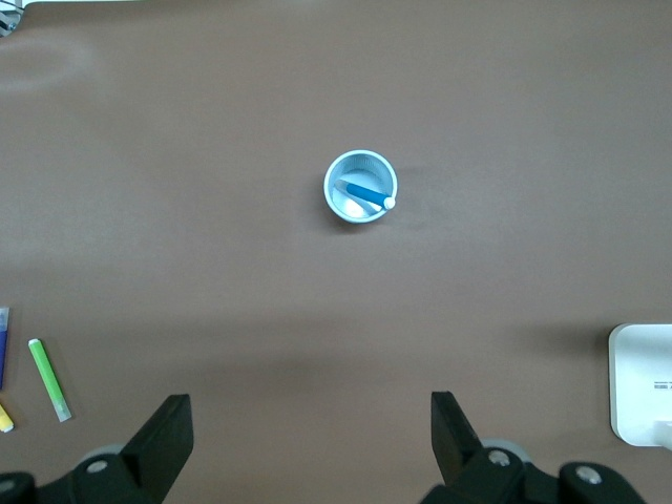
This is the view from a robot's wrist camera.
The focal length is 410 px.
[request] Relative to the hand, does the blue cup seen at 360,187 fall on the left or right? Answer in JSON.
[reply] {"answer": "right"}
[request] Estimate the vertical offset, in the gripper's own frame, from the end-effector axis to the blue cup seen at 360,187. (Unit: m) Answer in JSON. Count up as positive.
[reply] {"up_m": 0.103}
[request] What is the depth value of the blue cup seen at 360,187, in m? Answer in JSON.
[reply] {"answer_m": 0.538}
